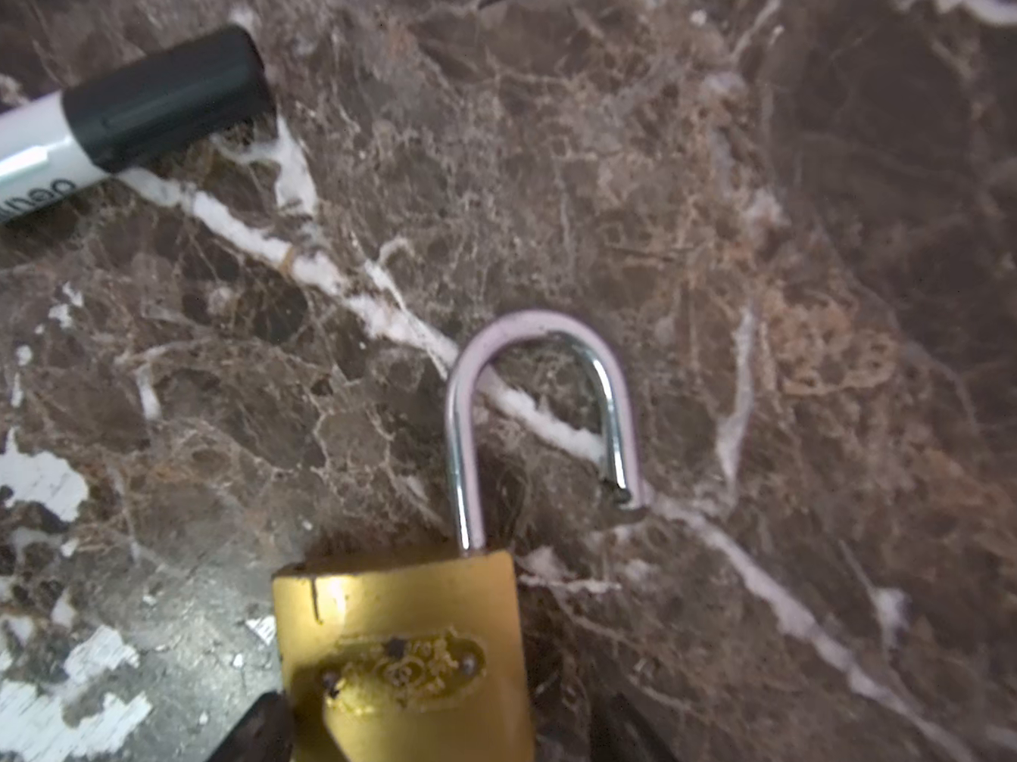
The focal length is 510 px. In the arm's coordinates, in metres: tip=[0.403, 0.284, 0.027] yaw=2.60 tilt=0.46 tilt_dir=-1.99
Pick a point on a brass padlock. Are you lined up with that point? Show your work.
Brass padlock: at (403, 666)
Spot straight below the gripper: (431, 719)
Error right in the picture ≈ -0.005 m
Error up in the picture ≈ 0.009 m
Picture right, in the arm's axes = (cos(yaw), sin(yaw)) = (cos(2.60), sin(2.60)) = (-0.857, 0.516)
Picture up, in the arm's axes = (-sin(yaw), cos(yaw)) = (-0.516, -0.857)
Move = error right × picture right + error up × picture up = -0.005 × (-0.857, 0.516) + 0.009 × (-0.516, -0.857) = (0.000, -0.010) m
Target = tip + move = (0.403, 0.284) + (0.000, -0.010) = (0.403, 0.274) m
Distance to move = √(0.000² + (-0.010)²) = 0.010 m
Lined up (within 0.02 m)? 0.010 < 0.02, so yes
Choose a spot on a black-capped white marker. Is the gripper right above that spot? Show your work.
Black-capped white marker: at (39, 152)
Spot straight below the gripper: (431, 719)
Error right in the picture ≈ -0.076 m
Error up in the picture ≈ 0.101 m
Picture right, in the arm's axes = (cos(yaw), sin(yaw)) = (cos(2.60), sin(2.60)) = (-0.857, 0.516)
Picture up, in the arm's axes = (-sin(yaw), cos(yaw)) = (-0.516, -0.857)
Move = error right × picture right + error up × picture up = -0.076 × (-0.857, 0.516) + 0.101 × (-0.516, -0.857) = (0.013, -0.126) m
Target = tip + move = (0.403, 0.284) + (0.013, -0.126) = (0.416, 0.158) m
Distance to move = √(0.013² + (-0.126)²) = 0.127 m
Lined up (within 0.02 m)? 0.127 ≥ 0.02, so no
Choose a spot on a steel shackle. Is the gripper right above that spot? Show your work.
Steel shackle: at (534, 322)
Spot straight below the gripper: (431, 719)
Error right in the picture ≈ 0.021 m
Error up in the picture ≈ 0.070 m
Picture right, in the arm's axes = (cos(yaw), sin(yaw)) = (cos(2.60), sin(2.60)) = (-0.857, 0.516)
Picture up, in the arm's axes = (-sin(yaw), cos(yaw)) = (-0.516, -0.857)
Move = error right × picture right + error up × picture up = 0.021 × (-0.857, 0.516) + 0.070 × (-0.516, -0.857) = (-0.054, -0.049) m
Target = tip + move = (0.403, 0.284) + (-0.054, -0.049) = (0.349, 0.235) m
Distance to move = √((-0.054)² + (-0.049)²) = 0.073 m
Lined up (within 0.02 m)? 0.073 ≥ 0.02, so no
